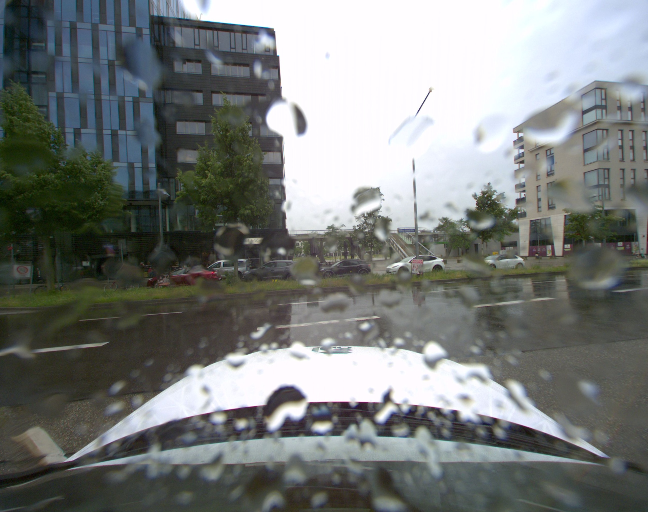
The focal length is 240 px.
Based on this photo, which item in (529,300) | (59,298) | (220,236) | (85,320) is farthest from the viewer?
(220,236)

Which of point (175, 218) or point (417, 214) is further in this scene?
point (175, 218)

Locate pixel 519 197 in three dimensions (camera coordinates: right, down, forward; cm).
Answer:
(3731, -1109, 4749)

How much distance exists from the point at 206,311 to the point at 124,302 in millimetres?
3419

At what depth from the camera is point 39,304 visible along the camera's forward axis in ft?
35.2

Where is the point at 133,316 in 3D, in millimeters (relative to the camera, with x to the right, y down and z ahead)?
(-8558, 2686, 10653)

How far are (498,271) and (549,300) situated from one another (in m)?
10.3

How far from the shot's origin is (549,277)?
16.2m

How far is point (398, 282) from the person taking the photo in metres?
13.3

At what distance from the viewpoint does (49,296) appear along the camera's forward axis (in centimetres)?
1338

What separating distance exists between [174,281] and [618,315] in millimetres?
19928

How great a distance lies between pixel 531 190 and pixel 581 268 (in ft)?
120

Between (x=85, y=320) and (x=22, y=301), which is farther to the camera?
(x=22, y=301)

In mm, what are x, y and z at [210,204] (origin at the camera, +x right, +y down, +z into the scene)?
(-6691, -2823, 13767)

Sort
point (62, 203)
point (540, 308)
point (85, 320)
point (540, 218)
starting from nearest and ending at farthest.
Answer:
point (540, 308), point (85, 320), point (62, 203), point (540, 218)

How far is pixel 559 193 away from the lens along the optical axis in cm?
4037

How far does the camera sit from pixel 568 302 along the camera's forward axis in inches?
268

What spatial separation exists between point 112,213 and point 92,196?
1619 mm

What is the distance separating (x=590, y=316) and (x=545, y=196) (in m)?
50.5

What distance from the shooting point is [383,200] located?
15817mm

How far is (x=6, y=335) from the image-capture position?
11.8 m

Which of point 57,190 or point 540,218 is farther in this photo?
point 540,218

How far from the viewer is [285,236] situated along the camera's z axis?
2871 cm
